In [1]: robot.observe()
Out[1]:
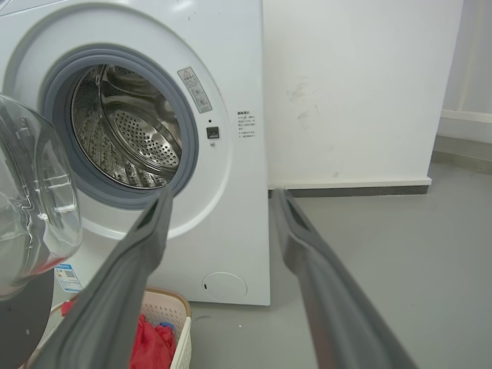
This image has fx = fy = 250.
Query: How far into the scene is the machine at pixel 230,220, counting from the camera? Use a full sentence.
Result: In camera coordinates, the machine at pixel 230,220 has a depth of 53.6 centimeters.
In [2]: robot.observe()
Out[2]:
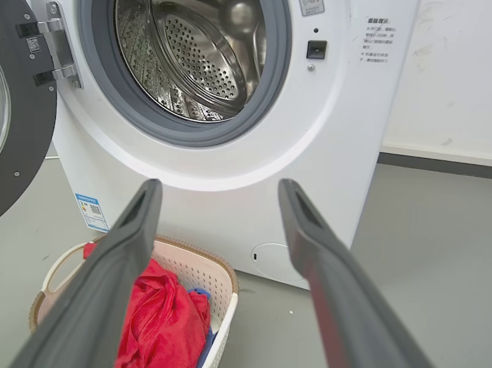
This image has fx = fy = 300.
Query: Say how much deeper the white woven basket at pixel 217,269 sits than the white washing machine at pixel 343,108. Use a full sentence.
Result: The offset in depth of the white woven basket at pixel 217,269 relative to the white washing machine at pixel 343,108 is 14.3 centimeters.
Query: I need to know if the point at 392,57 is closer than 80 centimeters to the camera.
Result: yes
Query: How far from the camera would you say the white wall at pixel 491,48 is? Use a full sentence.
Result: Seen from the camera, the white wall at pixel 491,48 lies at a depth of 78.2 centimeters.
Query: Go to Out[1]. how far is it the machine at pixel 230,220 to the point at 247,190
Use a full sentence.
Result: Measured point to point, the machine at pixel 230,220 and the point at 247,190 are 8.1 centimeters apart.
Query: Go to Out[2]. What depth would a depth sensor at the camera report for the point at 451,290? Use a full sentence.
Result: The estimated depth of the point at 451,290 from the camera is 65.8 centimeters.
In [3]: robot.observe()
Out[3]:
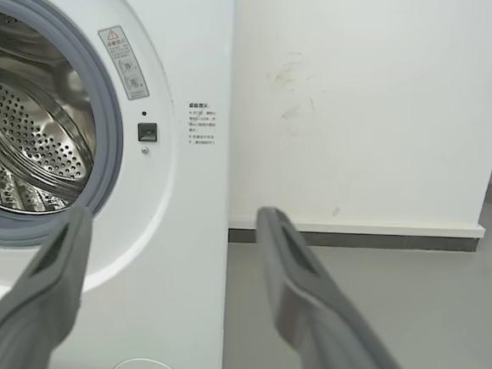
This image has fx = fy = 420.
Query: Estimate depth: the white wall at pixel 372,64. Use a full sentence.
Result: The picture puts the white wall at pixel 372,64 at a depth of 102.6 centimeters.
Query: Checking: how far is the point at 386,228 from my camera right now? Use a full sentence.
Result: The z-distance from the camera to the point at 386,228 is 117.9 centimeters.
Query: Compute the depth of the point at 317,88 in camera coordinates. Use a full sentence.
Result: The point at 317,88 lies at roughly 104.4 centimeters from the camera.
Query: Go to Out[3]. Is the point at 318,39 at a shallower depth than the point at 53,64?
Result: no
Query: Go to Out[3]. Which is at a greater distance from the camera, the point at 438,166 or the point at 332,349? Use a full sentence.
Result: As for the point at 438,166 and the point at 332,349, the farther away is the point at 438,166.
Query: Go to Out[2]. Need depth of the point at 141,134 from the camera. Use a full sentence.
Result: The range from the camera to the point at 141,134 is 52.6 centimeters.
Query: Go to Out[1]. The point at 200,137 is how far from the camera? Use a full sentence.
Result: The camera depth at the point at 200,137 is 47.9 centimeters.
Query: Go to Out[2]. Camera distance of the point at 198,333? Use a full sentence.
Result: Relative to the camera, the point at 198,333 sits at a depth of 46.5 centimeters.
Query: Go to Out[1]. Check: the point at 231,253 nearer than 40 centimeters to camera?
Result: no
